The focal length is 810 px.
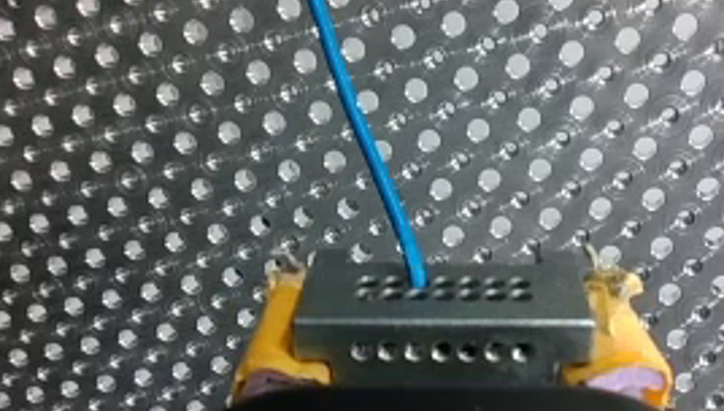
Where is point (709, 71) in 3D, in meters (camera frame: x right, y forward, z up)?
(0.125, 0.285, 0.048)

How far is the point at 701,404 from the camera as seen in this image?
322 millimetres

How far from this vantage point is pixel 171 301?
37.2 cm

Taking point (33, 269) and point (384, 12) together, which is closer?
point (384, 12)

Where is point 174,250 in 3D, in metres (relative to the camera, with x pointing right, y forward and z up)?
(-0.082, 0.363, -0.020)

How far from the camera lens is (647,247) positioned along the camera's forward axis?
0.309 m

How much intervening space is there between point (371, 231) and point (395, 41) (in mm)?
78

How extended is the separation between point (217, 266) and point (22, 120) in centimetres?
10.1

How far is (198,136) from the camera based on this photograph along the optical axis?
34.4cm

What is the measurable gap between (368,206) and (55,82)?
0.139m

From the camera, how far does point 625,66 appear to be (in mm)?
293

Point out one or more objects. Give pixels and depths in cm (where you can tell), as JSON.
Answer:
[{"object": "blue cable", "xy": [360, 109]}, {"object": "dark grey connector", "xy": [441, 325]}, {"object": "silver table", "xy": [74, 190], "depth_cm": 36.7}]

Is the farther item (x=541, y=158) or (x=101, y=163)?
(x=101, y=163)

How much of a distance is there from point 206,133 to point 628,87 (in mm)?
169

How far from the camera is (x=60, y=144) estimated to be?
0.361 metres

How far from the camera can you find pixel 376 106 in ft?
1.055

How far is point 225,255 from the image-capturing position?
0.358 metres
